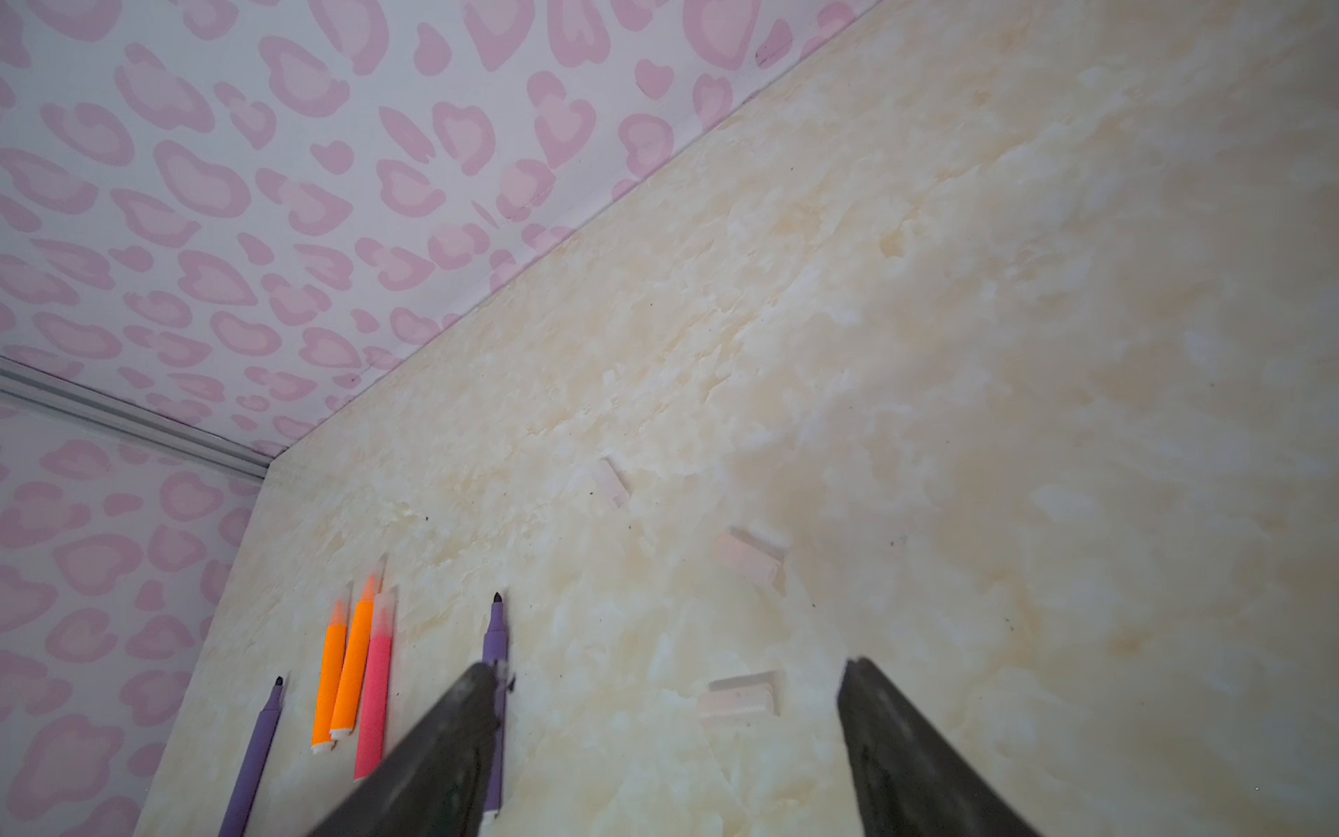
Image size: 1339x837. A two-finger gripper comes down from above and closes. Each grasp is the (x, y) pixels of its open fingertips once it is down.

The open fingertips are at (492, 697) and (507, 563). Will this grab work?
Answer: Yes

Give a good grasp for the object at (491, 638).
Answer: [[479, 641], [526, 631]]

